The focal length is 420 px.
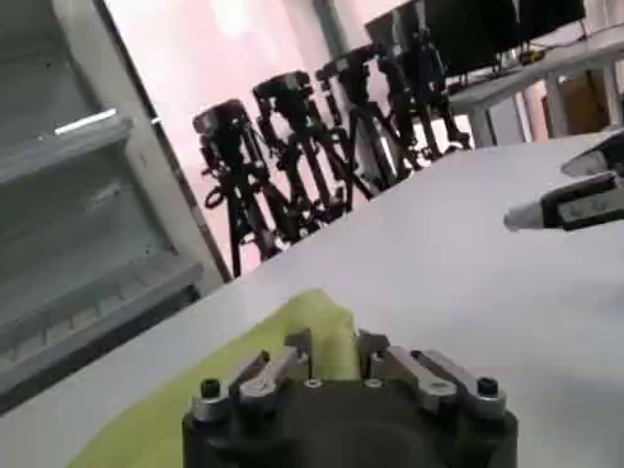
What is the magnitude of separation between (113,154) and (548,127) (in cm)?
242.3

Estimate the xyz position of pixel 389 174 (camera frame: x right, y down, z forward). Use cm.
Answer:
(27.3, -20.8, 148.5)

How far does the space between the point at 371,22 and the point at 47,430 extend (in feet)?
6.833

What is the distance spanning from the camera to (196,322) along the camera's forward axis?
1.632 feet

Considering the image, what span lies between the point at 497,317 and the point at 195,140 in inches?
56.65

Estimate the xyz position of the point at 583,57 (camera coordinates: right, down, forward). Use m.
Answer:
(1.019, -0.659, 1.572)

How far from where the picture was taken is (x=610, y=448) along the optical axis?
190 mm

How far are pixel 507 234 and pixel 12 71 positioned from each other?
50.00 inches

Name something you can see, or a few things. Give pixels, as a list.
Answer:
- lime fabric (284,341)

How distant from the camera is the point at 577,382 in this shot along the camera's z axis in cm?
22.9

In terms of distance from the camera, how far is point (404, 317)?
349mm

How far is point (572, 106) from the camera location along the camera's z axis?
2409mm

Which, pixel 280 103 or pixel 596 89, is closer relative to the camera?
pixel 280 103

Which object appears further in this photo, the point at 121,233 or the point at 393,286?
the point at 121,233

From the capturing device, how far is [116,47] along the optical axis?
2.617 feet

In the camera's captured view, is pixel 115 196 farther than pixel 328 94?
No

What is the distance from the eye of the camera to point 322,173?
4.569 feet

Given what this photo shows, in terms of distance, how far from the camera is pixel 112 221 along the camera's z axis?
1201 mm
